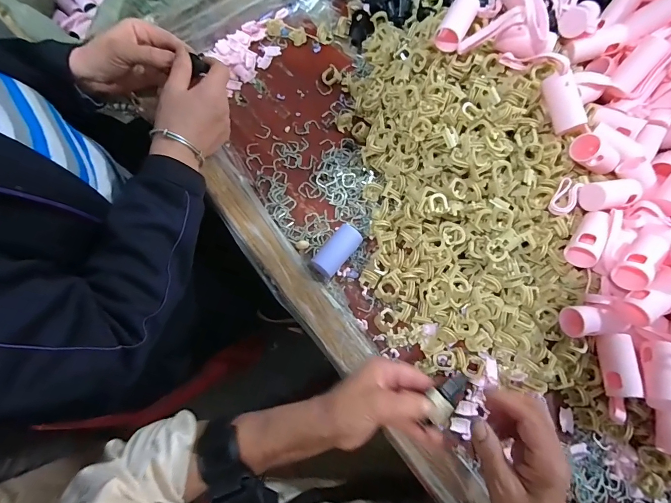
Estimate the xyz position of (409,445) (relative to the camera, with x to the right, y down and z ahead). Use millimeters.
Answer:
(77, 203, 368)

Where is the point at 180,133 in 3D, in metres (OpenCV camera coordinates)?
(-0.174, -0.132, 0.394)

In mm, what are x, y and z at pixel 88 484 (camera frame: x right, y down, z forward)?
(-195, 184, 278)

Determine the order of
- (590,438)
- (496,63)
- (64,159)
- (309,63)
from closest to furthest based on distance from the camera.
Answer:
(64,159) → (590,438) → (496,63) → (309,63)

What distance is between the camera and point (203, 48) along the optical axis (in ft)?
1.66

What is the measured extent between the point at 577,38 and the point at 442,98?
183 mm

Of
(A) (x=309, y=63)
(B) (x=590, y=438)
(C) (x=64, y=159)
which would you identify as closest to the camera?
(C) (x=64, y=159)

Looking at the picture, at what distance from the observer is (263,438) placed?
0.30 metres

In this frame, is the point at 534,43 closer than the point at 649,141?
Yes

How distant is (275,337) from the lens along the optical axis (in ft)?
3.48

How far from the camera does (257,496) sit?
11.41 inches

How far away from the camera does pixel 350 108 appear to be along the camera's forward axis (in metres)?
0.49

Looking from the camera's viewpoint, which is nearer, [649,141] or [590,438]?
[590,438]

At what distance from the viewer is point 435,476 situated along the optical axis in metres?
0.35

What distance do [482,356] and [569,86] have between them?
1.017 ft

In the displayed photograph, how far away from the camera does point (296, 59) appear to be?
516 mm

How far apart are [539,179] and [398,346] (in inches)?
10.02

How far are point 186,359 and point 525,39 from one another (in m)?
0.59

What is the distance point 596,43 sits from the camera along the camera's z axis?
1.421ft

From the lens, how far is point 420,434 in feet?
1.00

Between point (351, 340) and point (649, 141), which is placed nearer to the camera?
point (351, 340)

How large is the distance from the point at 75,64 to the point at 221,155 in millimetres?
192

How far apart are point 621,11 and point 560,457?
53.7 centimetres
